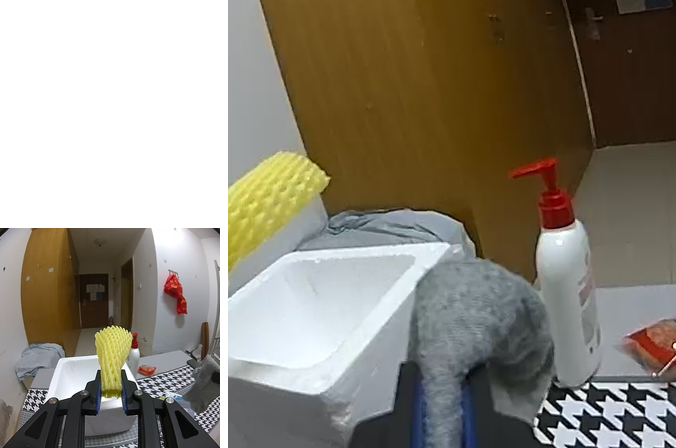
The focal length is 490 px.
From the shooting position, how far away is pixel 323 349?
1.468 feet

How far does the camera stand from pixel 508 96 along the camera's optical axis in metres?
2.003

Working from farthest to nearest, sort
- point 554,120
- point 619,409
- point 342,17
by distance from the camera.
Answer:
1. point 554,120
2. point 342,17
3. point 619,409

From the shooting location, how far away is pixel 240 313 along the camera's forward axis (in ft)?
1.218

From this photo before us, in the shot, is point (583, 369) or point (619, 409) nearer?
point (619, 409)

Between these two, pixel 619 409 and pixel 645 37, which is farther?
pixel 645 37

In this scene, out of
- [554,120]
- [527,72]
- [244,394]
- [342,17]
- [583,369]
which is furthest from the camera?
[554,120]

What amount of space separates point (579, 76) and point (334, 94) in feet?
8.160

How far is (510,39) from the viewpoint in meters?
2.127

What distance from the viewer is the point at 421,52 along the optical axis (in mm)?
1414

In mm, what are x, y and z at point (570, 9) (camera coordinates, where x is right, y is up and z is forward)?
(911, 1655, 3418)

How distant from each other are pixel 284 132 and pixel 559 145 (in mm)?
1649

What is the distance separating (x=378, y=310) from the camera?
0.979 ft

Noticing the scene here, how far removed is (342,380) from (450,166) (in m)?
1.327

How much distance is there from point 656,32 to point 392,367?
3.681 meters

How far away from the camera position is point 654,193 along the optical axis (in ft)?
8.756

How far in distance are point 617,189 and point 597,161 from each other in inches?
25.67

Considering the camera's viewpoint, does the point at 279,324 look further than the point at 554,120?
No

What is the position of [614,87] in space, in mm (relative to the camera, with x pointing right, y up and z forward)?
(1256, 1069, 3539)

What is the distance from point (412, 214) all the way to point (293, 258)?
115.3 cm

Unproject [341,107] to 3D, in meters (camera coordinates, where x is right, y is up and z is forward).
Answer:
(-0.370, 0.397, 1.598)

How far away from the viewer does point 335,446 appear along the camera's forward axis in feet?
0.815

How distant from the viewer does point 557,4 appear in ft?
10.377
